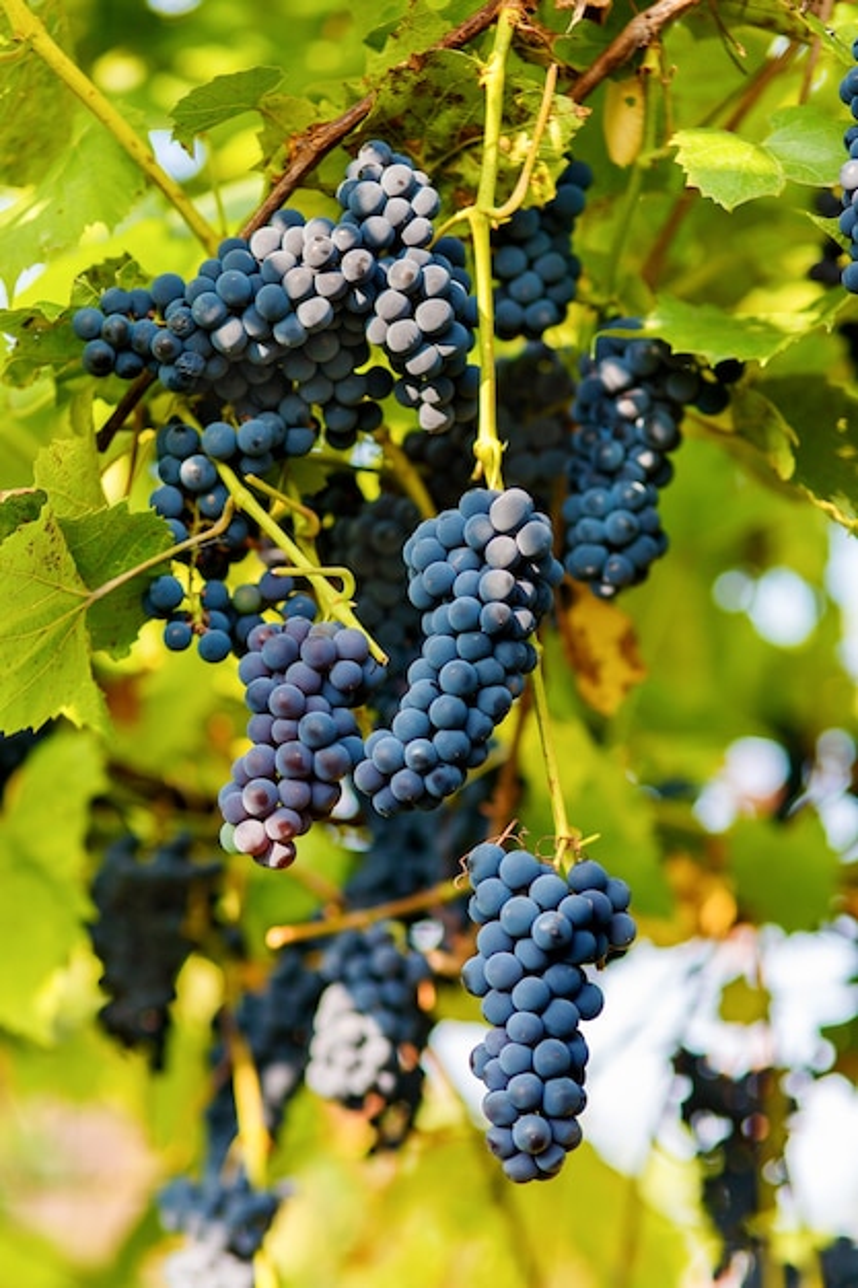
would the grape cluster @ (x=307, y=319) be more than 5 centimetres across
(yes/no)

yes

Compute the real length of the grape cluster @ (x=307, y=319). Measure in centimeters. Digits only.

15.4

